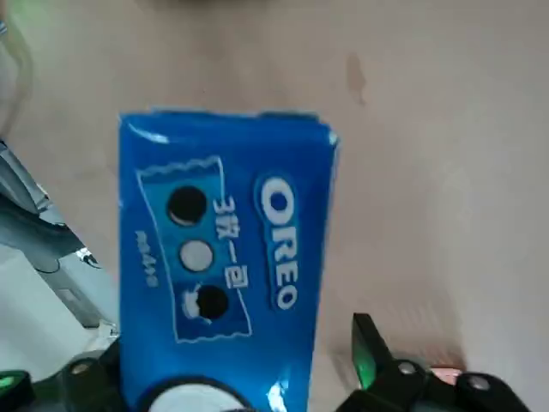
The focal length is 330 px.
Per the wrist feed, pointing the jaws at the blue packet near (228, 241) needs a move up.
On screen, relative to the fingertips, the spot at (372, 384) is lower.
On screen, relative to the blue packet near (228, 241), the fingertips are lower.
